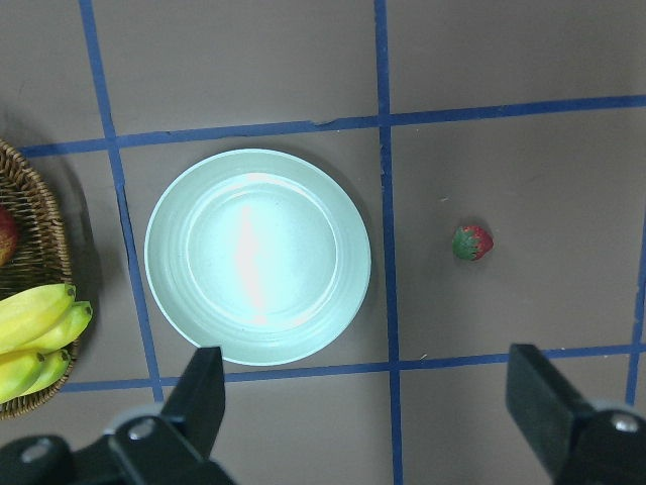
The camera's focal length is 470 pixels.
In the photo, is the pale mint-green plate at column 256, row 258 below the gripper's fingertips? no
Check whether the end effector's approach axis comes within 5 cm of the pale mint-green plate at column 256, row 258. no
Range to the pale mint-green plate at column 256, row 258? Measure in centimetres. 43.2
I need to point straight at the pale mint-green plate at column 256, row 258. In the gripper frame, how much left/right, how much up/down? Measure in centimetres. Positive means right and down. (-8.6, 3.3)
